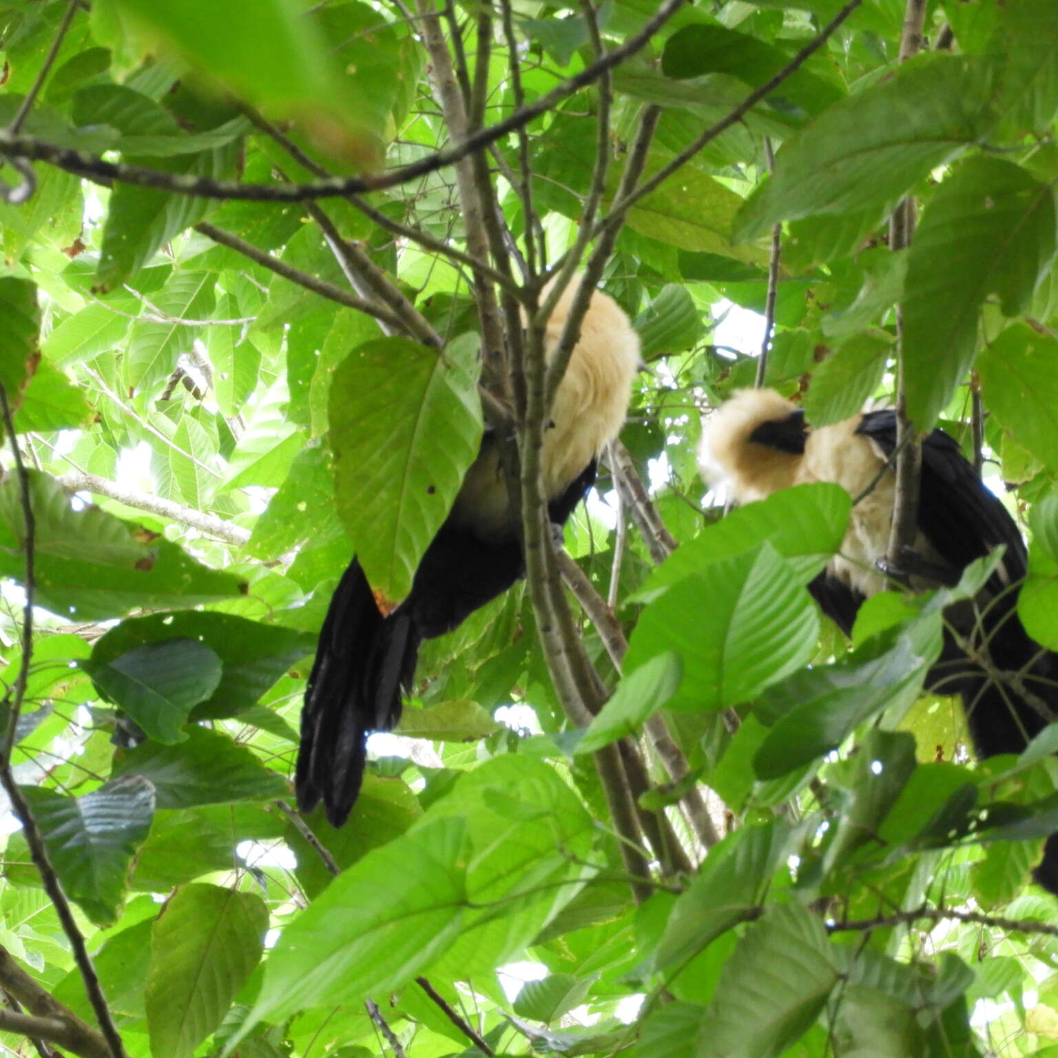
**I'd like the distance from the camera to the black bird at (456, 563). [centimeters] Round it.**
150 cm

